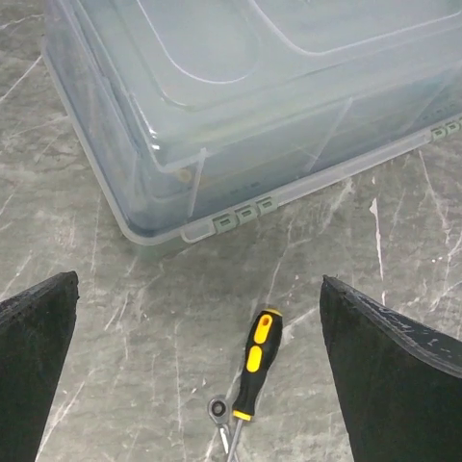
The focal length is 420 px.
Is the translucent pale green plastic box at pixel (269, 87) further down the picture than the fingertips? nope
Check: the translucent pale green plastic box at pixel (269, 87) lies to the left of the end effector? nope
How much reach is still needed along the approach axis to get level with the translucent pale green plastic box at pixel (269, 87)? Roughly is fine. 15 centimeters
